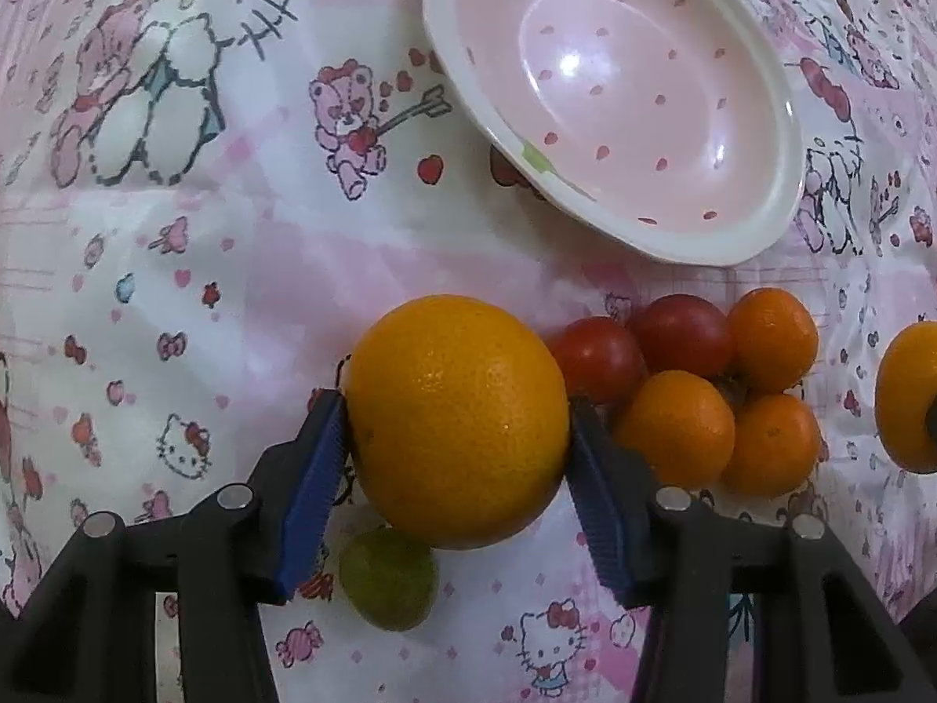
Input: Can the hand, opened 6.7 centimeters, get around the large round orange fruit near (x=455, y=396)?
Output: yep
Input: Distance from camera: which is greater, the large round orange fruit near (x=455, y=396) or the pink plate near (x=586, y=42)?
Output: the pink plate
Input: Depth of the green fruit near (x=386, y=570) from the viewer (centimetres)?
Output: 11.4 centimeters
